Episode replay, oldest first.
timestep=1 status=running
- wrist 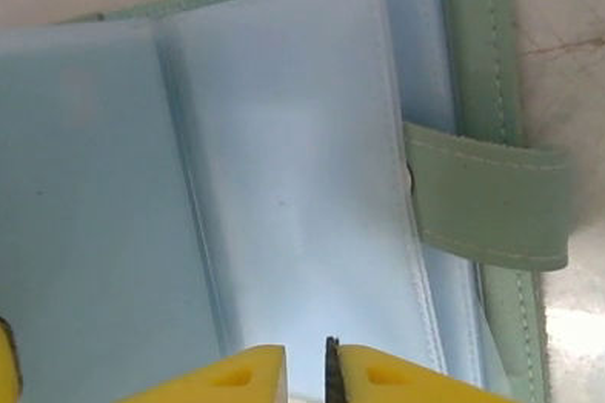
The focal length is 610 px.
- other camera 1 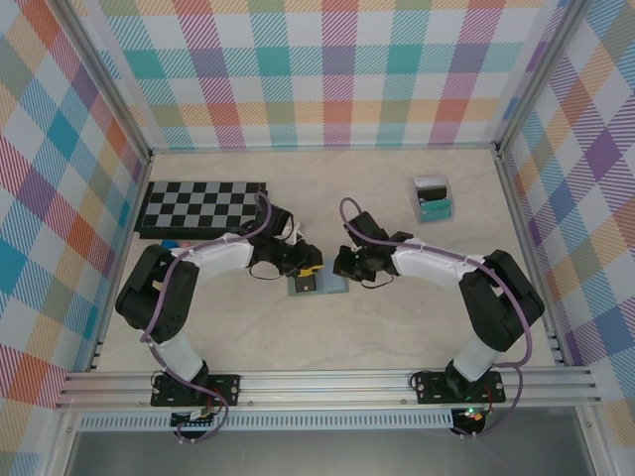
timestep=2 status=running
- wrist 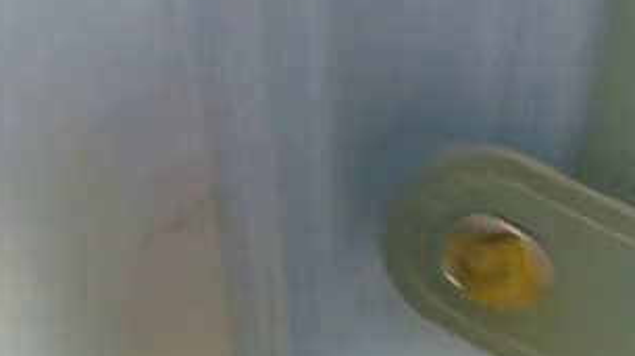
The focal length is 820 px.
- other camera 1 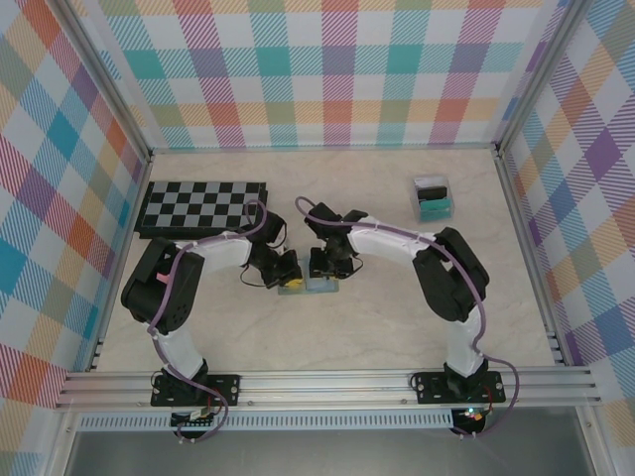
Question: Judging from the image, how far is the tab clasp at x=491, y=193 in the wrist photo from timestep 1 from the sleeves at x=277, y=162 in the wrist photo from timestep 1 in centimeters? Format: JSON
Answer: {"answer_cm": 4.5}

